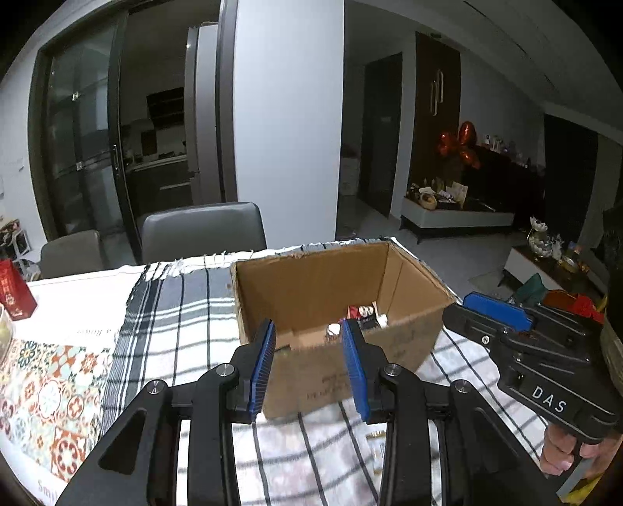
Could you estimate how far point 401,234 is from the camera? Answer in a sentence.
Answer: It's roughly 8.0 ft from the lens.
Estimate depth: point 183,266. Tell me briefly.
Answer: Roughly 1.8 ft from the viewpoint.
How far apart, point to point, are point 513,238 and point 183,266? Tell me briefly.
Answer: Roughly 13.0 ft in a straight line.
